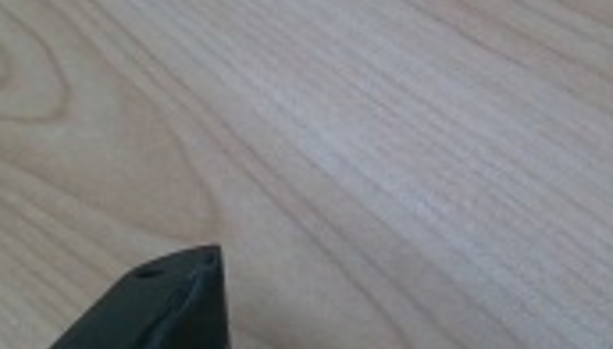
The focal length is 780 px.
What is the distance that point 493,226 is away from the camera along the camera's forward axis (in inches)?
4.52

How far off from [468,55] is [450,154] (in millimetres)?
21

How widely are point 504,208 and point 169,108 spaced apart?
58 millimetres

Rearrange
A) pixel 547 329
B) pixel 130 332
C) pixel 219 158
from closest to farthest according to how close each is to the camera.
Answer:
pixel 130 332 < pixel 547 329 < pixel 219 158

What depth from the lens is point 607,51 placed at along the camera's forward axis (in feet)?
0.43

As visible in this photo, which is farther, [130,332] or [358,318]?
[358,318]

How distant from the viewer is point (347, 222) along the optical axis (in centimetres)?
11.9

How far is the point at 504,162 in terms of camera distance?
0.397 ft

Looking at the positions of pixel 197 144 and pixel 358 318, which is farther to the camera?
pixel 197 144

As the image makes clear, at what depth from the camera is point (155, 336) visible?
0.240ft

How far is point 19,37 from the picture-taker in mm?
149

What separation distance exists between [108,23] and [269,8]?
0.094 ft

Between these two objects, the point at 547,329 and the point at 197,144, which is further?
the point at 197,144

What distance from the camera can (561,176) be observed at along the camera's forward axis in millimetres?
118

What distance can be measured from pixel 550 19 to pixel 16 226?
0.313 feet

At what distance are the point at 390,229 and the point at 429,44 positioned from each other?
3.8 cm

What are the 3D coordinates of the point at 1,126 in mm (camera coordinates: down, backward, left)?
(-8, -138, 49)

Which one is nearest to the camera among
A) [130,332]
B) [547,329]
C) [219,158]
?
[130,332]

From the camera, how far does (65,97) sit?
5.50 inches

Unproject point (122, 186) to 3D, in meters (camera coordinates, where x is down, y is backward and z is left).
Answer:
(0.002, -0.128, 0.028)

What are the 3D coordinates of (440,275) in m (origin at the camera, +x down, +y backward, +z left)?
(0.015, -0.111, -0.020)

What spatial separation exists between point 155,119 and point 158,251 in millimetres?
25

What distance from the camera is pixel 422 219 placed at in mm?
117
